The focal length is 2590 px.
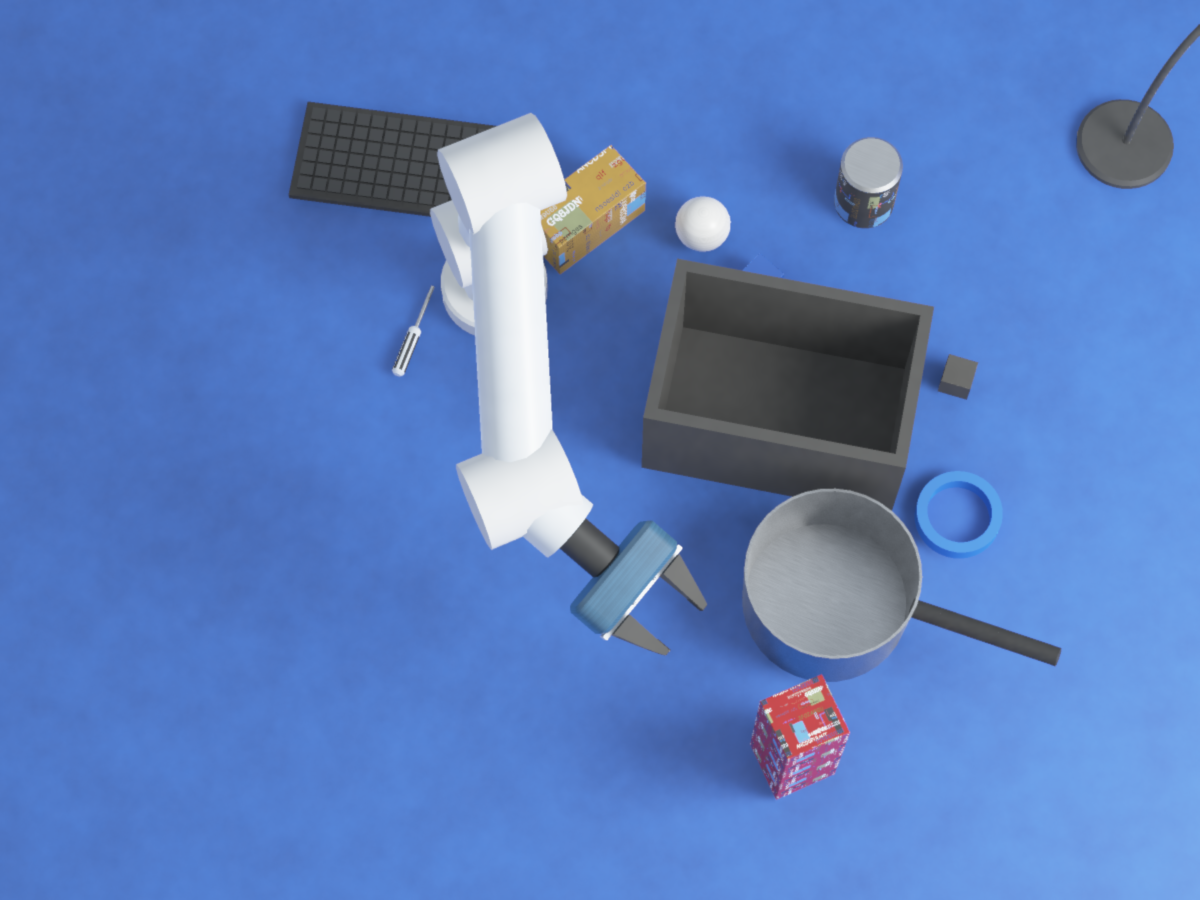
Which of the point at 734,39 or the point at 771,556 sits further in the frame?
the point at 734,39

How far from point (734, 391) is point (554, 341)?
0.743 ft

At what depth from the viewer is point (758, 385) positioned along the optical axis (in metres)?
3.12

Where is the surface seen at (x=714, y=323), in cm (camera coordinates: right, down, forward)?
(13.7, -15.2, 311.0)

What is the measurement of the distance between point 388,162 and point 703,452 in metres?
0.56

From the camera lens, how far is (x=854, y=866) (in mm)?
2921

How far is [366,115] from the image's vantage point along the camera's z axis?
322.3 cm

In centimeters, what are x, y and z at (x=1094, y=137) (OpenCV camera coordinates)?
(61.2, -38.7, 320.9)

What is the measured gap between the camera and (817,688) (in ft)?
9.13

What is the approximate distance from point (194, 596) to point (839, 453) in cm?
77.1

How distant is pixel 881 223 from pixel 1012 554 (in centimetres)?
44.6

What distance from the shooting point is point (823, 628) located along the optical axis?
3011 millimetres

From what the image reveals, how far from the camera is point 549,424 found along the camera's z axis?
8.952ft

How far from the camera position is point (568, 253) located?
10.267ft

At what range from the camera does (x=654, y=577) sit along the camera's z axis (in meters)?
2.74

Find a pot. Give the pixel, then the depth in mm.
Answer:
(845,589), 3027 mm

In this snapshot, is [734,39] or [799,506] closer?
[799,506]
